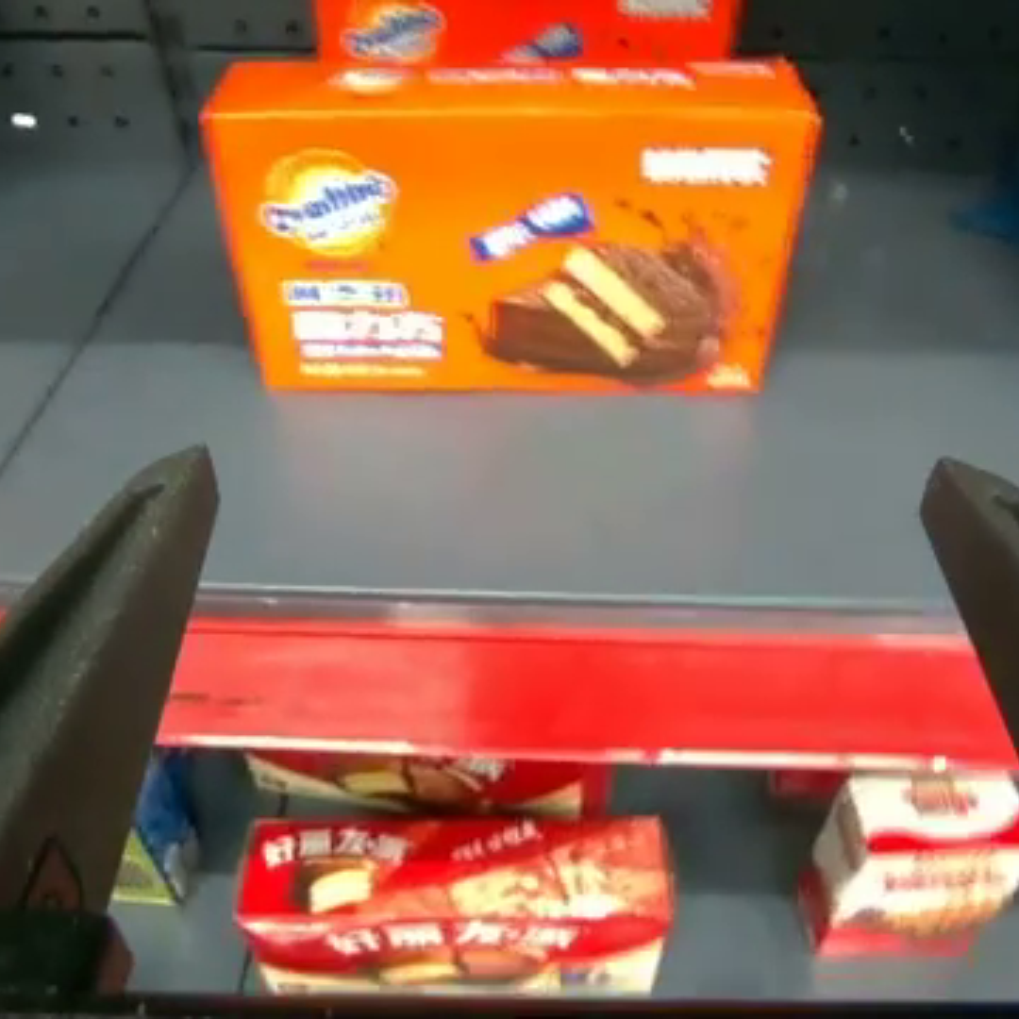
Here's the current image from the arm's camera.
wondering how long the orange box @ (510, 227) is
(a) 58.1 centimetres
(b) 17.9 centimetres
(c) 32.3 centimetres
(b)
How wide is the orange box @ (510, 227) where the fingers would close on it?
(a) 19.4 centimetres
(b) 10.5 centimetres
(b)
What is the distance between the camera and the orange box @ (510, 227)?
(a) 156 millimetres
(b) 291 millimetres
(b)
